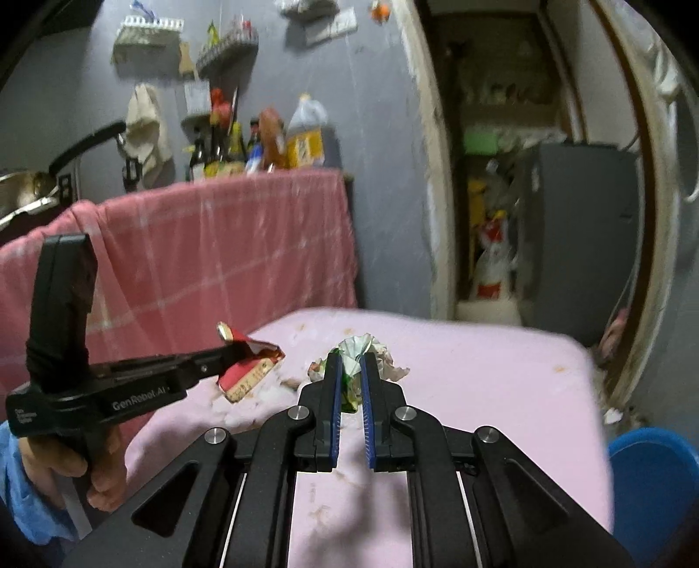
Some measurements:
Relative to the camera, point (403,357) is deeper than point (435,394) by 6.8 centimeters.
Of point (463,295) and point (416,351), the one with the larger depth is point (463,295).
In camera coordinates, point (222,193) has a depth of 35.2 centimeters.
Depth comparison of point (391,474) and point (471,106): the farther is point (471,106).
The distance separating point (471,106) and point (391,474) is roughly 203.0 centimeters.
